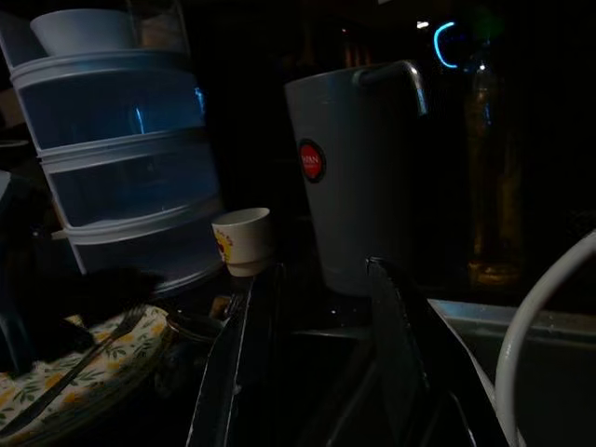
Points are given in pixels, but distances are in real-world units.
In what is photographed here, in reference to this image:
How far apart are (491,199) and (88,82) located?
472mm

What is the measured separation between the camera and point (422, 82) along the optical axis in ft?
0.832

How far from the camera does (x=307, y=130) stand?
37.0cm

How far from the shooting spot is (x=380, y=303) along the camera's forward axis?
0.097 m

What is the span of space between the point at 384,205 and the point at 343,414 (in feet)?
0.638

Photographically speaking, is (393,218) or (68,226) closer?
(393,218)

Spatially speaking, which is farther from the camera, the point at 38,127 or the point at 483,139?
the point at 38,127

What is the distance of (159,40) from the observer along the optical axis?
1.644 ft

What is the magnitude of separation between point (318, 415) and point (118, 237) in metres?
0.347

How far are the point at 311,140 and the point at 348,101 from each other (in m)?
0.052

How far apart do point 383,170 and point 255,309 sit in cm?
30.8

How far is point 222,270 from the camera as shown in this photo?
0.534 meters

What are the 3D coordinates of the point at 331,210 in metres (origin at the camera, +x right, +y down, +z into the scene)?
(0.036, -0.005, 0.389)

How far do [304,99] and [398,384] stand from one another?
321 millimetres

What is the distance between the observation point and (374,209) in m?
0.377

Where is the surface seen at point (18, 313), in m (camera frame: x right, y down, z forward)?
(-0.153, 0.054, 0.205)

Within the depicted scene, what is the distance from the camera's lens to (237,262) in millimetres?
497

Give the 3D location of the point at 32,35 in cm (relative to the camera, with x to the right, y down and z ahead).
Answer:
(-32.7, -22.2, 46.7)

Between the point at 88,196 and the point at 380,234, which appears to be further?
the point at 88,196

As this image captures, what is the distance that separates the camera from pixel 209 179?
1.814 ft

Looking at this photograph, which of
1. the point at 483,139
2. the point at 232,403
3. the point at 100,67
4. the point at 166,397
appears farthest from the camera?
the point at 100,67

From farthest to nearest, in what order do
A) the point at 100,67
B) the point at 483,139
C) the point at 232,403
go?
1. the point at 100,67
2. the point at 483,139
3. the point at 232,403

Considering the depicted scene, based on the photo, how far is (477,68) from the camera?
336 mm
